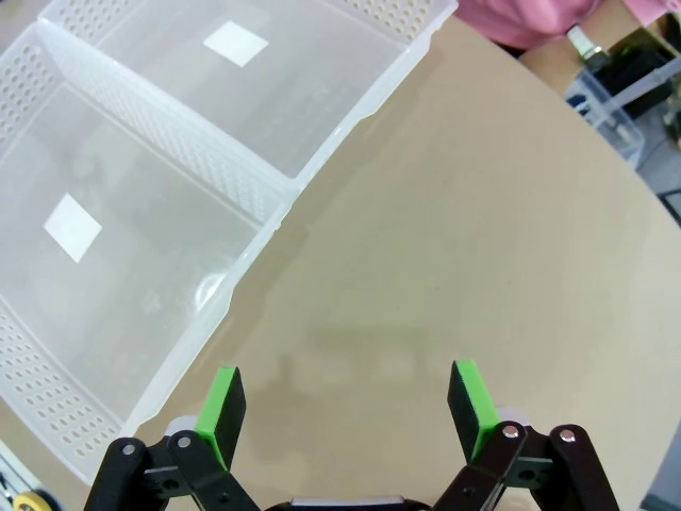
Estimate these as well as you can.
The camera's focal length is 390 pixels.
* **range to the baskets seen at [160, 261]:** 262 millimeters
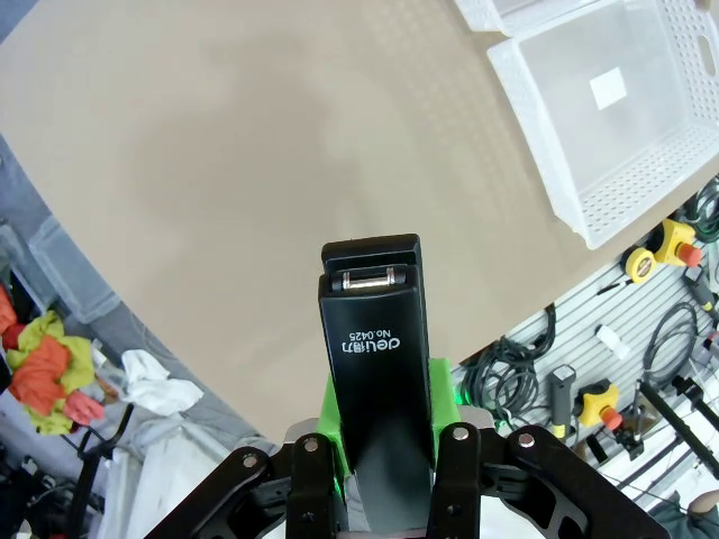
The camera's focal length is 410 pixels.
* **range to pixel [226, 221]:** 362 millimeters
